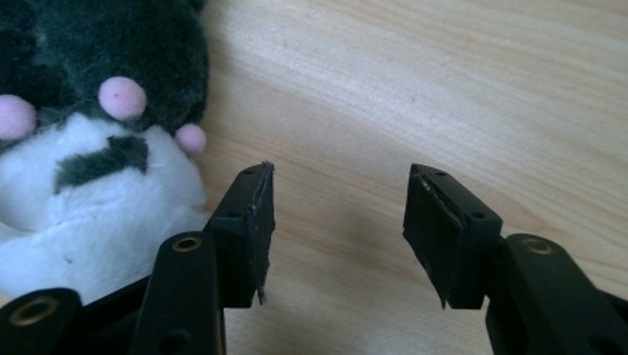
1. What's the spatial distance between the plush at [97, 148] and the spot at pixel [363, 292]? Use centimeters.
9.8
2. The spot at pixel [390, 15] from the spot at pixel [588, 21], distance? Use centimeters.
8.6
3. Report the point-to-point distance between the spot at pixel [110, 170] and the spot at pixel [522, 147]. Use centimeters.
14.4
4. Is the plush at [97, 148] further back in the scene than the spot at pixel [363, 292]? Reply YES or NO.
NO
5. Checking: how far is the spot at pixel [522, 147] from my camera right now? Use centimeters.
13.1
